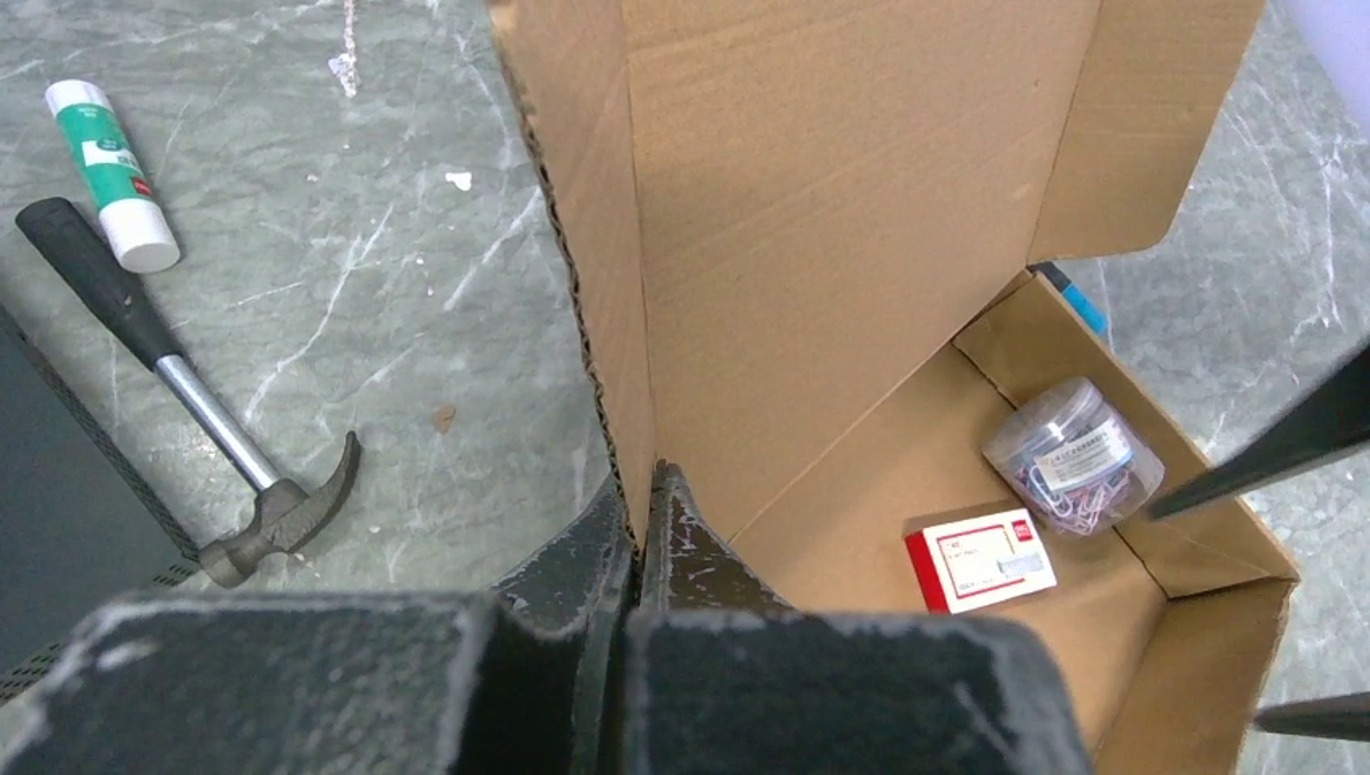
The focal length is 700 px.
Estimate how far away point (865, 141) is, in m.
0.183
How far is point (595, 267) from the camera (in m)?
0.084
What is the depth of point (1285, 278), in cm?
50.1
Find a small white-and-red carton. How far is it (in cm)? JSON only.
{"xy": [983, 565], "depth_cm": 30.8}
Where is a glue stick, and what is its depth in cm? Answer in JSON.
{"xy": [134, 226], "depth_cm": 25.9}
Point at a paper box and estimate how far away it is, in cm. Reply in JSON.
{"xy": [819, 160], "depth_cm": 17.2}
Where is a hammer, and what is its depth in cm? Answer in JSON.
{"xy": [293, 512], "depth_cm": 24.3}
